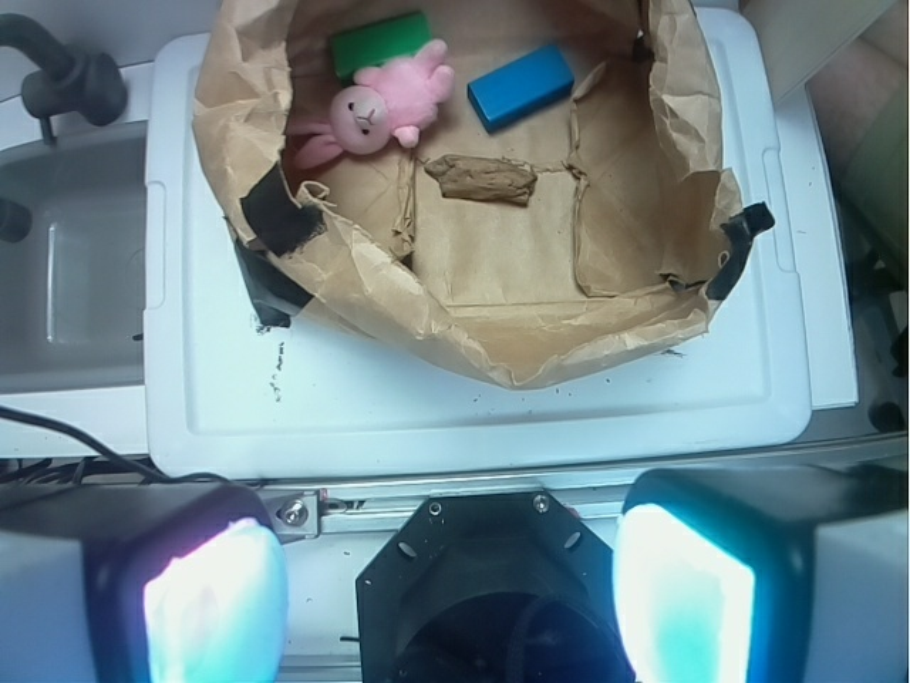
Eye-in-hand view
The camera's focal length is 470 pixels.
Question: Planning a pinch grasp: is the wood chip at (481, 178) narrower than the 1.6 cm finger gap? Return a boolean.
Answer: False

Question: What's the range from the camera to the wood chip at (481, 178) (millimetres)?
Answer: 286 mm.

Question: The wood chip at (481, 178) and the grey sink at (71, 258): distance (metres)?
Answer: 0.291 m.

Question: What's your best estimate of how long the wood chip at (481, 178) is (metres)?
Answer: 0.067 m.

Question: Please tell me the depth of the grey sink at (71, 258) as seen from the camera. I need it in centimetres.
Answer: 31.7 cm.

